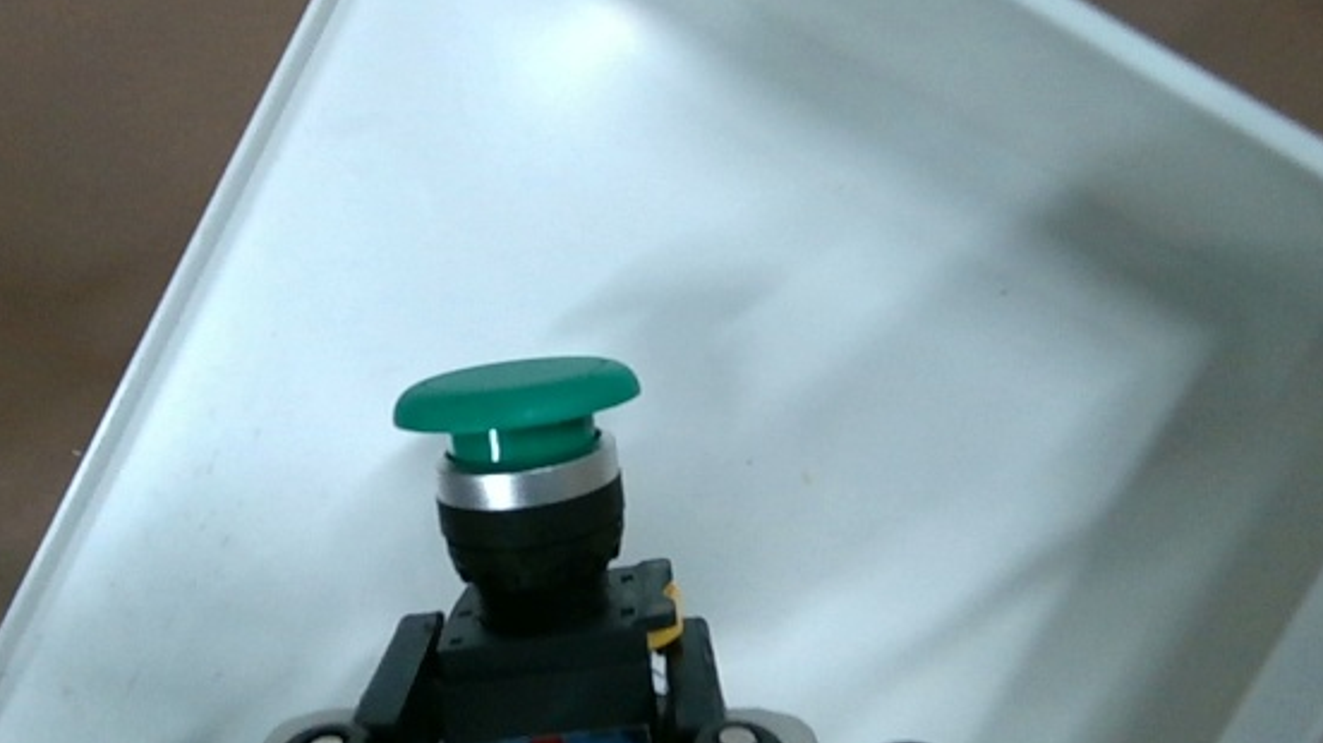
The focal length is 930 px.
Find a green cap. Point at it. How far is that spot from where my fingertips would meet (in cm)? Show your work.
Where the fingertips would meet: pixel (553, 662), depth ~ 16.4 cm
Green cap: pixel (518, 399), depth ~ 14.4 cm
Forward = object depth - fingertip depth = 14.4 - 16.4 = -2.0 cm
Right of the fingertips ~ -0.4 cm
Down from the fingertips ~ -4.8 cm
Total distance = sqrt(forward**2 + right**2 + down**2) = sqrt((-2.0)**2 + (-0.4)**2 + (-4.8)**2) = 5.2 cm
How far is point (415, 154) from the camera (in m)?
0.215
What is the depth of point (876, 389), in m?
0.248
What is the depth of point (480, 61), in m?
0.219
